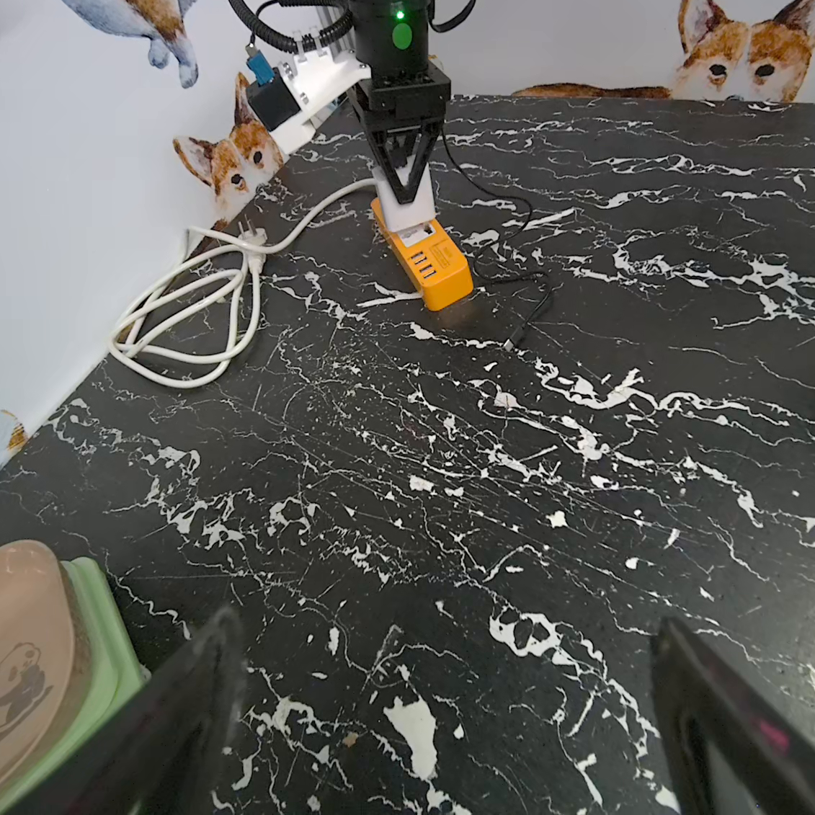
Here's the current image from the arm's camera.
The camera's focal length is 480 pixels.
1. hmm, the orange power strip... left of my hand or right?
Left for the orange power strip.
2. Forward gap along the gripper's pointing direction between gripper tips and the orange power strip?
40.4 cm along the approach axis.
